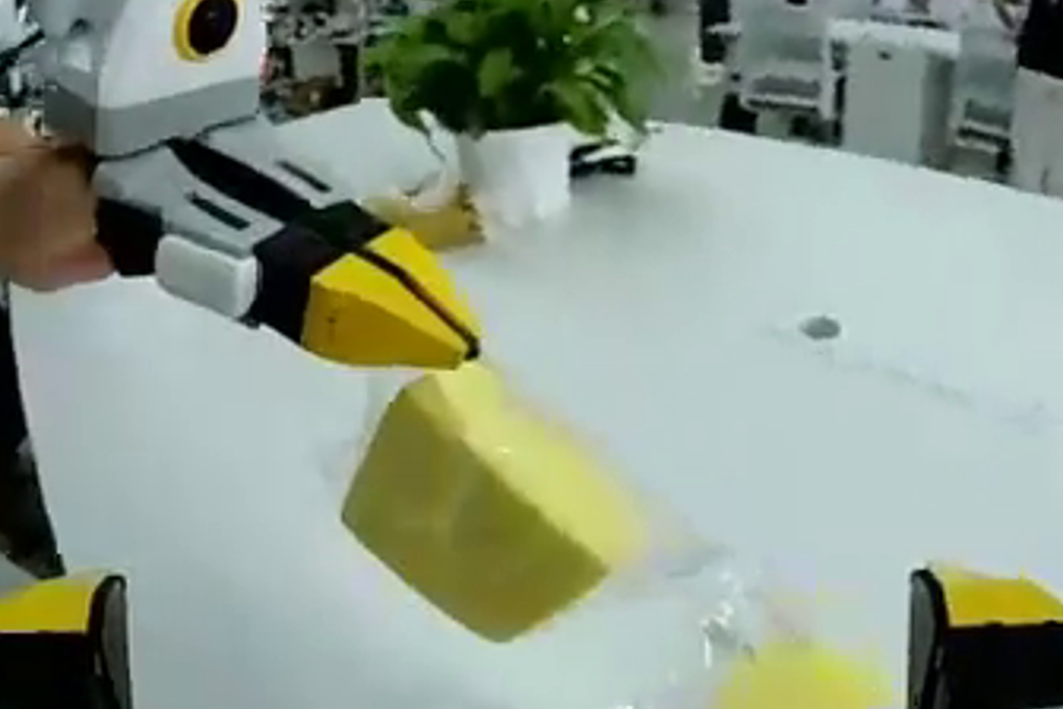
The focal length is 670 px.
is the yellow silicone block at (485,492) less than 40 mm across no
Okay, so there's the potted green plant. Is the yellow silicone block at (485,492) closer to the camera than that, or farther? closer
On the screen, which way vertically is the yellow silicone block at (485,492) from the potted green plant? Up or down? down
